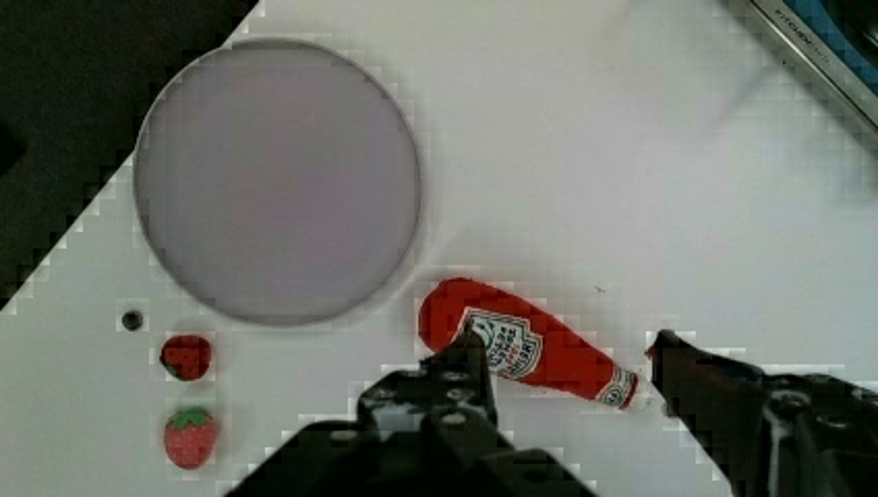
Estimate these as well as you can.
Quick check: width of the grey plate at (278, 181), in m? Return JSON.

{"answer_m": 0.24}

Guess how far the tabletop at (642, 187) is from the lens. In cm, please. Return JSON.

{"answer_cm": 57}

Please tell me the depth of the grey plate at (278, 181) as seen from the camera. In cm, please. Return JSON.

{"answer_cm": 54}

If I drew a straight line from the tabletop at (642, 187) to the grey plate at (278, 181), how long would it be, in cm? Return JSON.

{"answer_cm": 32}

